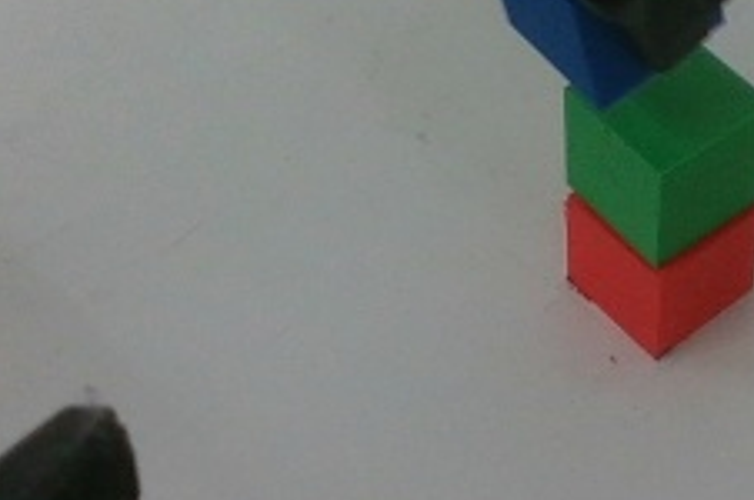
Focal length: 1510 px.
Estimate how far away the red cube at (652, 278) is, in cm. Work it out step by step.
Physical size ≈ 6.8 cm
Endpoints: (568, 274), (751, 284)
Size in the image = √((751 − 568)² + (284 − 274)²) = 183 px
Distance = focal length × physical size ÷ size in the image = 1510 × 6.8 ÷ 183 = 56.1 cm
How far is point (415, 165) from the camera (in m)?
0.61
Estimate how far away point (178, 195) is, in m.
0.61
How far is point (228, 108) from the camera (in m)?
0.64
